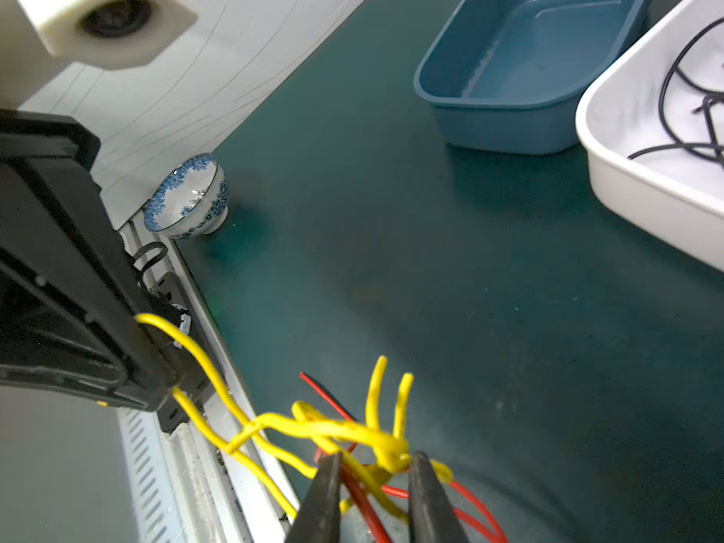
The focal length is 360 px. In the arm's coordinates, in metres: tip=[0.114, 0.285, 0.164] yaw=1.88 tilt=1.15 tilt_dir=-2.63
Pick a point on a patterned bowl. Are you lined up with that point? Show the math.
Patterned bowl: at (202, 201)
Where the gripper would land if lowered straight down: (370, 473)
Gap right in the picture ≈ -0.259 m
Gap up in the picture ≈ 0.299 m
Picture right, in the arm's axes = (cos(yaw), sin(yaw)) = (cos(1.88), sin(1.88)) = (-0.304, 0.953)
Picture up, in the arm's axes = (-sin(yaw), cos(yaw)) = (-0.953, -0.304)
Move = gap right × picture right + gap up × picture up = -0.259 × (-0.304, 0.953) + 0.299 × (-0.953, -0.304) = (-0.206, -0.338) m
Target = tip + move = (0.114, 0.285) + (-0.206, -0.338) = (-0.092, -0.053) m
Distance to move = √((-0.206)² + (-0.338)²) = 0.396 m
Lined up (within 0.02 m)? 0.396 ≥ 0.02, so no
